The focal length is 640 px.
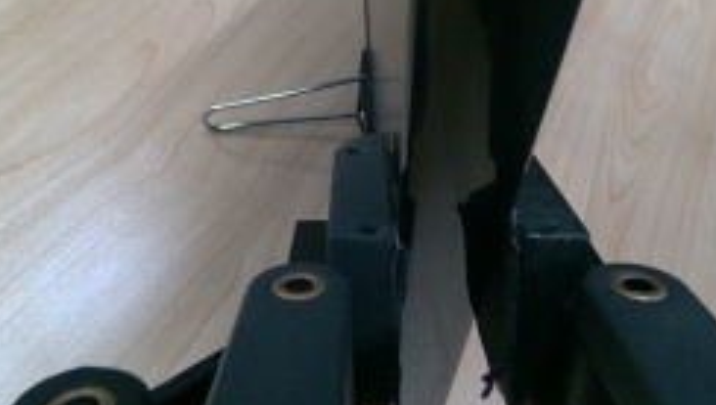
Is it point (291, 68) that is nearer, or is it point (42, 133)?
point (42, 133)

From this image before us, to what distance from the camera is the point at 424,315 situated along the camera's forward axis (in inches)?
4.05

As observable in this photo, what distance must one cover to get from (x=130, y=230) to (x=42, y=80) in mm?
78

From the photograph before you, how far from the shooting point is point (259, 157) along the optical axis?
0.271 metres

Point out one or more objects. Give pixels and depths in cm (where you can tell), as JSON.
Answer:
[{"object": "thin board", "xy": [444, 48], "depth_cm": 6.5}, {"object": "wire stand", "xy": [277, 104]}]

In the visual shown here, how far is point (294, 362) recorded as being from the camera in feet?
0.207

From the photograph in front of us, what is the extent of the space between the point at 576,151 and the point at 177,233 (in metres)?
0.205

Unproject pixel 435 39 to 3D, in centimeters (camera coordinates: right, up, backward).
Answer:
(0.8, 1.7, -6.5)

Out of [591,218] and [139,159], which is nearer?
[139,159]

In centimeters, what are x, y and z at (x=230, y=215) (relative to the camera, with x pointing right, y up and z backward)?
(-5.0, -0.5, -25.3)

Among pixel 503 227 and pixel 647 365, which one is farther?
pixel 503 227

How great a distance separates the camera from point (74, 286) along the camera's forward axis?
223 mm

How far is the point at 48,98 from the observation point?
257 mm

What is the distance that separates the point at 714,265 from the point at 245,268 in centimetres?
23.2

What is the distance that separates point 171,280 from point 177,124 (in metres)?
0.071

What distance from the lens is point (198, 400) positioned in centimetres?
7.2

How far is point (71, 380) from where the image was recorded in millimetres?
64

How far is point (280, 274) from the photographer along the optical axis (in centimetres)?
7.7
